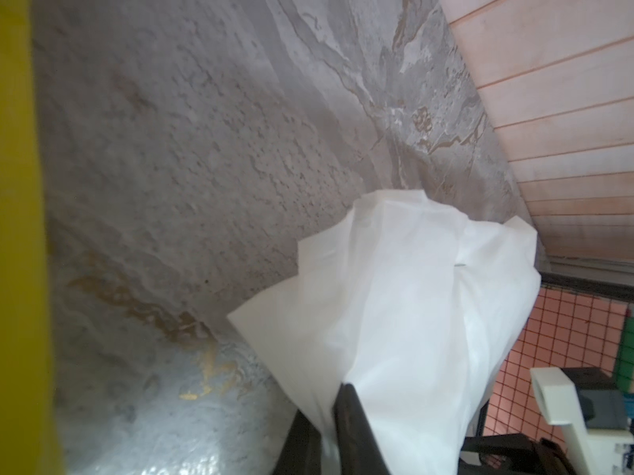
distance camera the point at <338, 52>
0.128 metres
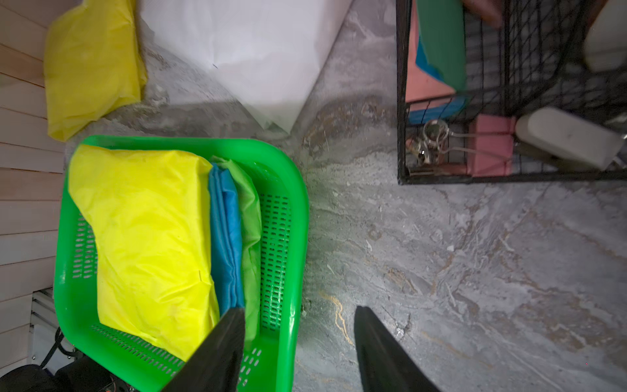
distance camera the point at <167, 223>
0.211 metres
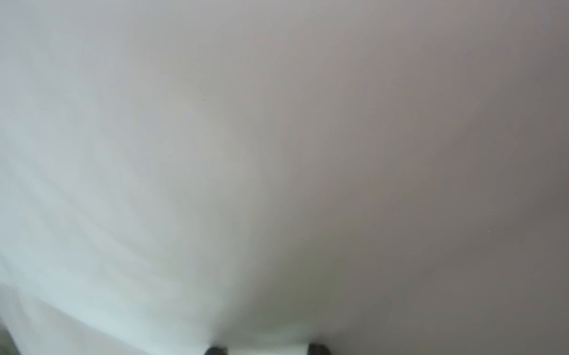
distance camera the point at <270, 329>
0.103 metres
